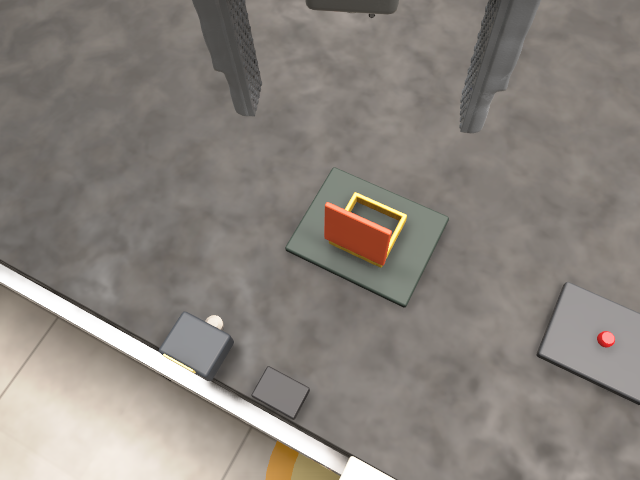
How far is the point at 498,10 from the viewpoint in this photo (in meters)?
0.234

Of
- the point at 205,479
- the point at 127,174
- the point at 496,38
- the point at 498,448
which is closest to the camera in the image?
the point at 496,38

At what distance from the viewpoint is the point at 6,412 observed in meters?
1.457

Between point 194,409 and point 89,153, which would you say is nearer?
point 89,153

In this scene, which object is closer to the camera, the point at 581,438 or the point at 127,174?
the point at 581,438

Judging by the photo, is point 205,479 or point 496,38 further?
point 205,479

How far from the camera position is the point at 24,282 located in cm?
72.9

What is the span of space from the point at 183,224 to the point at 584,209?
46.4 cm

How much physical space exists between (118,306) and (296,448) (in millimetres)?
250

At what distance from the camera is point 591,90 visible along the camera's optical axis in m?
0.739

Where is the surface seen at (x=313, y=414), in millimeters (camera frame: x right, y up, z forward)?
(-7, -177, 593)

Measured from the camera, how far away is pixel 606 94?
2.414ft

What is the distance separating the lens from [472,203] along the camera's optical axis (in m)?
0.682

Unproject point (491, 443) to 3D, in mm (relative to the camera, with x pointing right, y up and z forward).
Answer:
(168, -200, 575)

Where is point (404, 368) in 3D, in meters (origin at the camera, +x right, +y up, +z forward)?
(0.088, -0.133, 0.608)

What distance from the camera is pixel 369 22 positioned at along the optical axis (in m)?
0.799

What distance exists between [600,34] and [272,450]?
1.103 metres

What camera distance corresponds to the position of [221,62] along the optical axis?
0.927 ft

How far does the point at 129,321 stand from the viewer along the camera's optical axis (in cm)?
64.1

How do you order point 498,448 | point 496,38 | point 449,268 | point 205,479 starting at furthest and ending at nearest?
point 205,479, point 449,268, point 498,448, point 496,38

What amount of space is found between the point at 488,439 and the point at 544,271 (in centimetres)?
19.3

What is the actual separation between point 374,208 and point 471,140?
15.8 cm

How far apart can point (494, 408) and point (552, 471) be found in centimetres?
7.6
